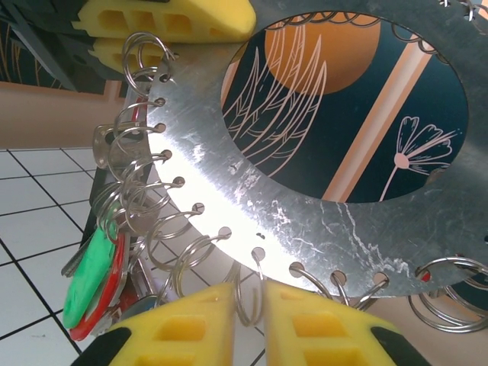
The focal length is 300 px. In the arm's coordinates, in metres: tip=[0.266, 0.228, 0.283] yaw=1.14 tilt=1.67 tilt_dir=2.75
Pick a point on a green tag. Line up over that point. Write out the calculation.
Green tag: pixel (97, 259)
Going straight down, the gripper lands at: (250, 297)
Error right in the picture ≈ -0.053 m
Error up in the picture ≈ 0.021 m
Picture right, in the arm's axes = (cos(yaw), sin(yaw)) = (cos(1.14), sin(1.14)) = (0.418, 0.909)
Picture up, in the arm's axes = (-sin(yaw), cos(yaw)) = (-0.909, 0.418)
Move = error right × picture right + error up × picture up = -0.053 × (0.418, 0.909) + 0.021 × (-0.909, 0.418) = (-0.041, -0.039) m
Target = tip + move = (0.266, 0.228) + (-0.041, -0.039) = (0.225, 0.189) m
Length of the move = √((-0.041)² + (-0.039)²) = 0.057 m
Lined up already (within 0.02 m)? 0.057 ≥ 0.02, so no
